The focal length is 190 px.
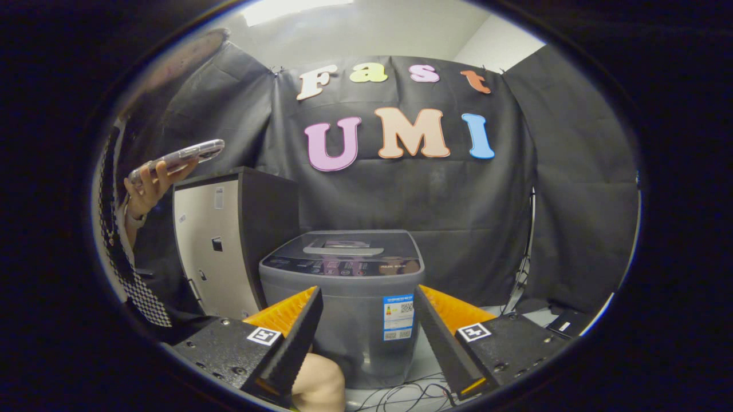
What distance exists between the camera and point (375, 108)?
0.787m

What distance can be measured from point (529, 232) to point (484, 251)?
38.8 centimetres

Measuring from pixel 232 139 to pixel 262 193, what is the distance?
59.1 centimetres

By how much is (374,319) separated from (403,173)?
683 millimetres

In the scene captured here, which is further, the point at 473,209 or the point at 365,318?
the point at 473,209

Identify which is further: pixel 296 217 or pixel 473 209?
pixel 473 209

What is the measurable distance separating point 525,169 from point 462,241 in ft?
2.053

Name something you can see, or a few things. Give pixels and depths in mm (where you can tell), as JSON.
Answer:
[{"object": "ceiling panel", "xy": [298, 8]}, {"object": "washing machine", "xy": [343, 286], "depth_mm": 306}, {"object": "cabinet", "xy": [229, 240], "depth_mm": 357}]

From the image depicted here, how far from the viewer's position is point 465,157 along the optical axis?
0.781 meters

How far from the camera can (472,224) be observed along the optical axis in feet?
2.641

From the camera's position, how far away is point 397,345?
1.026 feet

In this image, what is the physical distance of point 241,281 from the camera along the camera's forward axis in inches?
14.19

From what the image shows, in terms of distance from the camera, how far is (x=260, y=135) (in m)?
0.824

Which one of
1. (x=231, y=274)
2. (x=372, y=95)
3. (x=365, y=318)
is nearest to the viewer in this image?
(x=365, y=318)

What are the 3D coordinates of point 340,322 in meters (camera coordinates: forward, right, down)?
(0.309, -0.061, 0.247)

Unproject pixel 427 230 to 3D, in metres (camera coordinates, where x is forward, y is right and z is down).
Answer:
(0.825, 0.257, 0.090)

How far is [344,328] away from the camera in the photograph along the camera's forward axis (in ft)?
1.018

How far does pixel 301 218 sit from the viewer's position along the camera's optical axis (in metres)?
0.925
